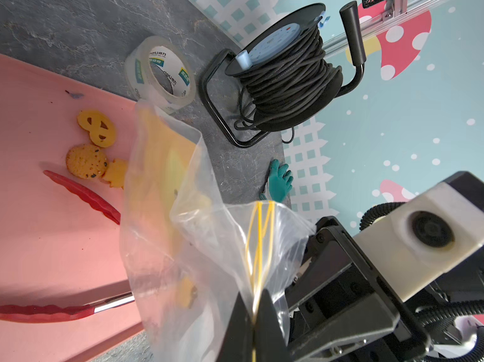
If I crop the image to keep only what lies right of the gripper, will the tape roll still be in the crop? no
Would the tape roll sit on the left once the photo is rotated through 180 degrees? no
